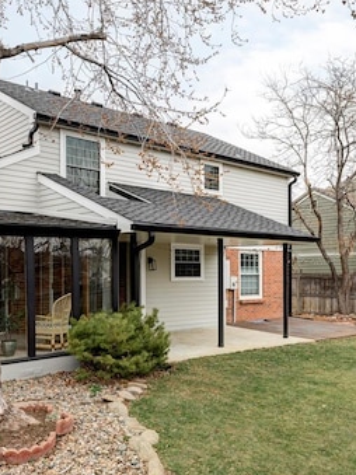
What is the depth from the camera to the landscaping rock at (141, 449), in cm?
457.4
